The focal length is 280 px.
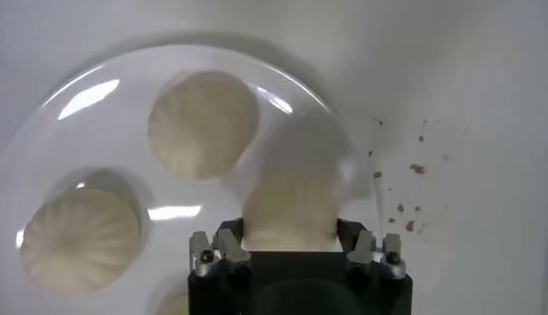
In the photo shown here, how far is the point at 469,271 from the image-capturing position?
310mm

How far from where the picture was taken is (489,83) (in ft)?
1.011

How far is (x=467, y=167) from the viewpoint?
0.307m

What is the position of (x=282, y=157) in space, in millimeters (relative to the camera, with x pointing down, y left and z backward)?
(-2, -5, -274)

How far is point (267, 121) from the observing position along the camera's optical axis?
0.268m

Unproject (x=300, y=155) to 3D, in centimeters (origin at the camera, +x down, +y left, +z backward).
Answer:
(-0.3, -2.2, -27.4)

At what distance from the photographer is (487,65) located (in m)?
0.307

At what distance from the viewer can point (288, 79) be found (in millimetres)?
255

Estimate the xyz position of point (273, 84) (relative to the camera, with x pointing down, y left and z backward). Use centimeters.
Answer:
(-6.8, 0.3, -25.6)

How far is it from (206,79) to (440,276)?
1.050 feet

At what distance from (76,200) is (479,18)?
0.439 meters

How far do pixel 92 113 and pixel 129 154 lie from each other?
46 mm

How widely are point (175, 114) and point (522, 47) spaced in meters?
0.381

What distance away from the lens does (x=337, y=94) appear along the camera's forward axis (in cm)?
28.7

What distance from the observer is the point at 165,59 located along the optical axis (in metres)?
0.240

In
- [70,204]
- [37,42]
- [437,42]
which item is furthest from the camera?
[437,42]

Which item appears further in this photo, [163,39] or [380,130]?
[380,130]

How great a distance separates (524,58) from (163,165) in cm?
40.4

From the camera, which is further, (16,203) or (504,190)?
(504,190)

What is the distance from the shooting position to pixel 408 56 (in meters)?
0.296

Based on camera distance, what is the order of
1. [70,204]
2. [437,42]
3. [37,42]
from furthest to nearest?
[437,42] > [37,42] > [70,204]

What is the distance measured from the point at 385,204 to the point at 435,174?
0.065 meters

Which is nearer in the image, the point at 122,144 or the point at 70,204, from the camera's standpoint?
the point at 70,204
